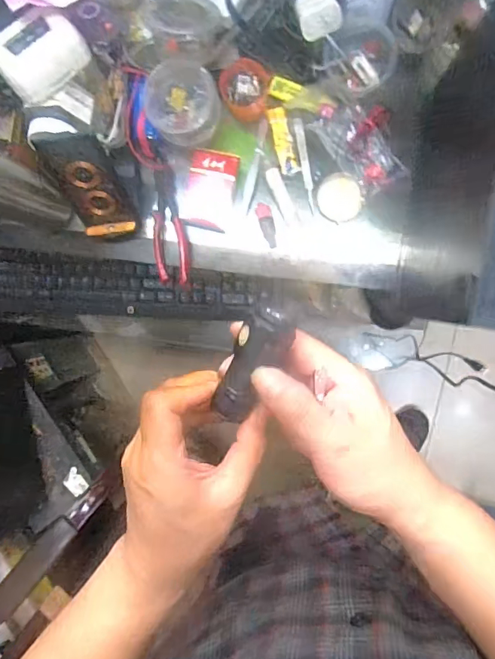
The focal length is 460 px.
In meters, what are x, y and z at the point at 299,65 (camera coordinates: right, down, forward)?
(0.062, -0.316, 0.556)

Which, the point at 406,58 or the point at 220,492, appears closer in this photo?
the point at 220,492

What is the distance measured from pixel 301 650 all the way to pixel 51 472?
88.2 centimetres

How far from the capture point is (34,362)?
1100mm

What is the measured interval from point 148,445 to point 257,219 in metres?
0.372

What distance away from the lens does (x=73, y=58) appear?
47.6 cm

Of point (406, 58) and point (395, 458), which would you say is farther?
point (406, 58)

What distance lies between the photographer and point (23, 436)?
1.034 metres

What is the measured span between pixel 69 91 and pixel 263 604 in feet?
1.752

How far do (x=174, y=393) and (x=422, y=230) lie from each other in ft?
1.354

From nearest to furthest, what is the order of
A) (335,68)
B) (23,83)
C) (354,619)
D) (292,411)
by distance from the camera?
(292,411) → (354,619) → (23,83) → (335,68)

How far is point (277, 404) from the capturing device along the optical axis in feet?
0.906

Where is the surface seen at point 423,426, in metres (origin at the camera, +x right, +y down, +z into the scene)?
(0.521, 0.287, 1.372)

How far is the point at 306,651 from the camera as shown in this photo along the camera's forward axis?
0.298 m

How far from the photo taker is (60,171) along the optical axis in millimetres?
503

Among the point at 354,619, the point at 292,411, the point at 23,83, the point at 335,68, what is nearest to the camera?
the point at 292,411

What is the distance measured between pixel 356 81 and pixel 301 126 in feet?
0.271

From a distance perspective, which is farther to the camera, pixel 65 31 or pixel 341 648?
pixel 65 31

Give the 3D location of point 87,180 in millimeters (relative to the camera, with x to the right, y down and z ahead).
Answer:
(-178, -166, 516)

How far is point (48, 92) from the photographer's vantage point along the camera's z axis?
18.77 inches

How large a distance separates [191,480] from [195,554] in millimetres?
56

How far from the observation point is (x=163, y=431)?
27.7 centimetres

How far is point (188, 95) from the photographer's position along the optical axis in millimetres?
529
